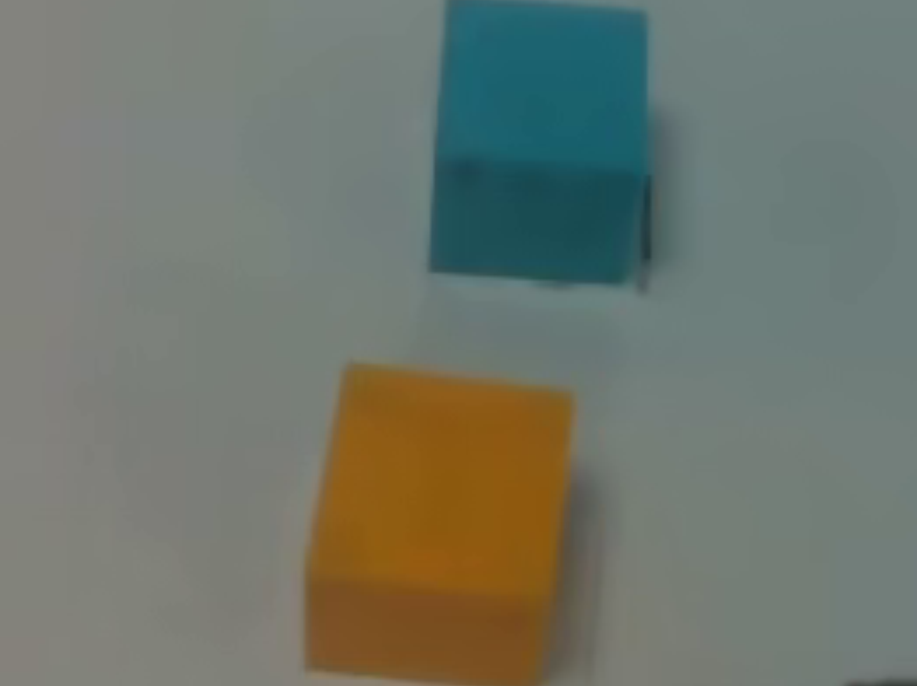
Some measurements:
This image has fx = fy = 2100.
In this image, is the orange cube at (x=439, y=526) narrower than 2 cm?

No

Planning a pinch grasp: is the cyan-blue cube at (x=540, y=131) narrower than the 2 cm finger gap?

No

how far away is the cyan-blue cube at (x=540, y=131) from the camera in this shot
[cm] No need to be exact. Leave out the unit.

40

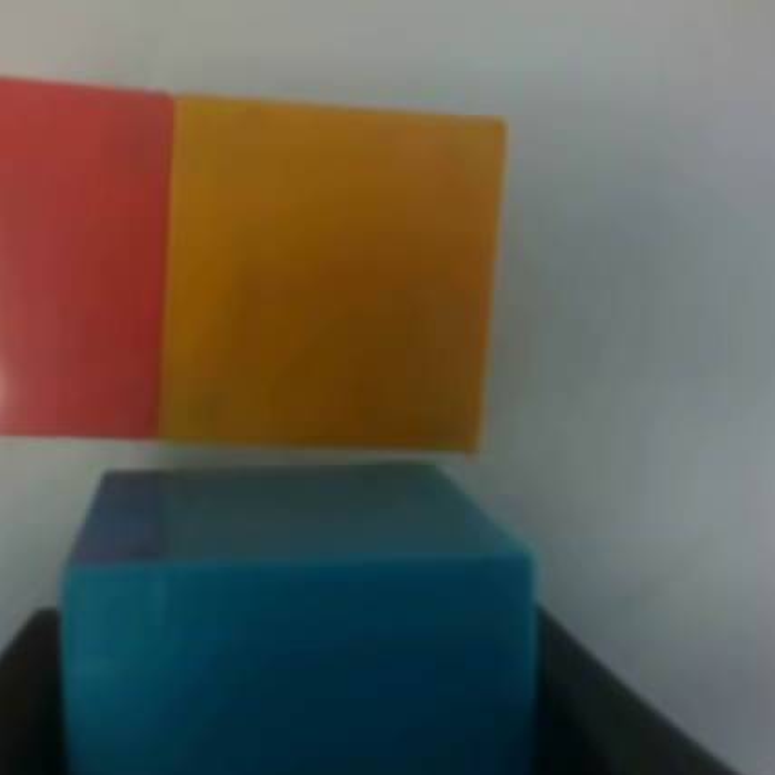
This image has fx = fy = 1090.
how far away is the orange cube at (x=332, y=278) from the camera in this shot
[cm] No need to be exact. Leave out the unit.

13

